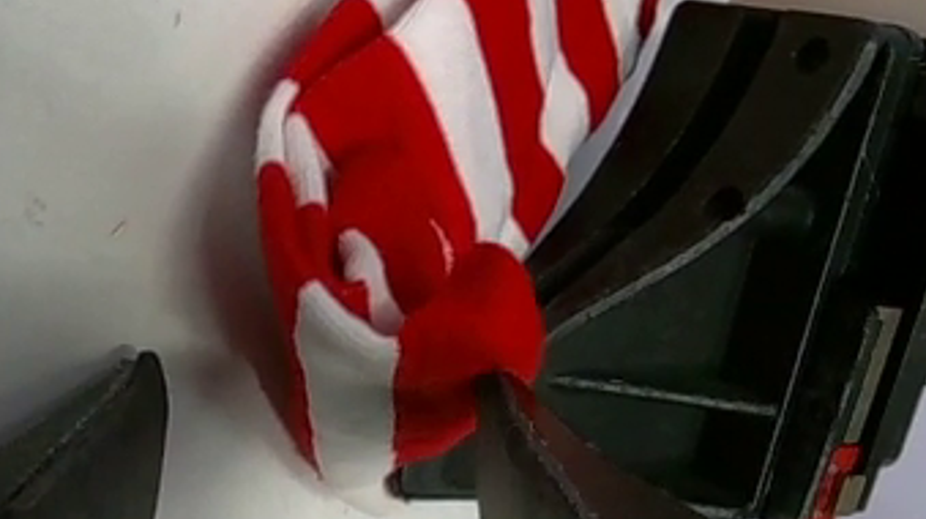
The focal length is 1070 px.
**I need the approach-axis distance from the fingertips to the Santa sock. Answer in cm. Digits only.**
4.5

**What lateral offset do the fingertips have to make up to be aligned with the Santa sock? Answer in cm. Digits only. Use signs: + is left.**
-1.8

